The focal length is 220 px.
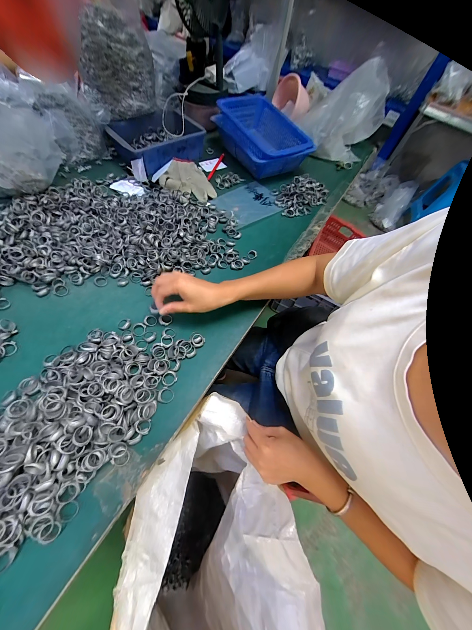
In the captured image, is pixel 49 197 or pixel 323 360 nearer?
pixel 323 360

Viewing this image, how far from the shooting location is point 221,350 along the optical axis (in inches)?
15.48

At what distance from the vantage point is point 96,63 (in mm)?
565

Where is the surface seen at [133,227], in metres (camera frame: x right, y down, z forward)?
(-0.231, -0.198, 0.486)

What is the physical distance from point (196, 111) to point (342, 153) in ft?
1.783

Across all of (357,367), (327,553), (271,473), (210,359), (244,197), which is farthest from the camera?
(327,553)

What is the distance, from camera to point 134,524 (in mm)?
295

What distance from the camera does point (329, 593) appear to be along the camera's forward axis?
777 mm

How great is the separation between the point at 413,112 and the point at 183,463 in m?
2.312

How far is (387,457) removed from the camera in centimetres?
20.0

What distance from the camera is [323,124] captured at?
0.711 metres

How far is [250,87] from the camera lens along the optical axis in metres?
0.836

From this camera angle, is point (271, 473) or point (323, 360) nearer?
point (323, 360)

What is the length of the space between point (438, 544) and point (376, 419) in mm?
90

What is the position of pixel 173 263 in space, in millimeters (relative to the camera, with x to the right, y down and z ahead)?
(-133, -110, 464)

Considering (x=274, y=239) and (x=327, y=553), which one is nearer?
(x=274, y=239)

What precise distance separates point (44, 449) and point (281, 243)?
570 millimetres

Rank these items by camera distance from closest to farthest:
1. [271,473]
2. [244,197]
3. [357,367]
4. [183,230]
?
[357,367]
[271,473]
[183,230]
[244,197]

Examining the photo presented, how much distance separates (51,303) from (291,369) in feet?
1.568

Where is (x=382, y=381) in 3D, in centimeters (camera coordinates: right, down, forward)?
(15.1, 6.8, 22.3)

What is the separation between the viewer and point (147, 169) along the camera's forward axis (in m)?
0.631

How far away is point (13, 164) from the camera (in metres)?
0.492

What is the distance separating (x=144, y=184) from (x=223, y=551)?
32.81 inches
